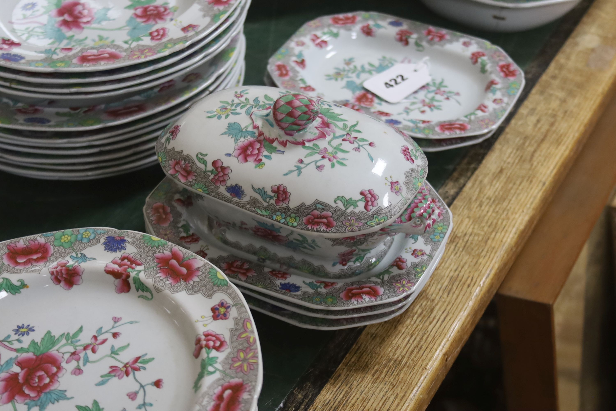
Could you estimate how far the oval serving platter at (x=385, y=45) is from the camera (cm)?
Depth: 78.0 centimetres.
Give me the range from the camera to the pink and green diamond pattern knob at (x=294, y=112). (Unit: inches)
The camera is 19.2 inches from the pink and green diamond pattern knob at (x=294, y=112).
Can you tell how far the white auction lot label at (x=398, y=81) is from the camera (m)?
Its depth is about 0.727 metres.
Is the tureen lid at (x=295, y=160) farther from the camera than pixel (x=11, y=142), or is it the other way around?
That would be pixel (x=11, y=142).
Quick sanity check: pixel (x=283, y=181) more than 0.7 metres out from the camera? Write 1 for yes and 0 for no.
0
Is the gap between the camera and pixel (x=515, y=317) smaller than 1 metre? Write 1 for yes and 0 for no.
1
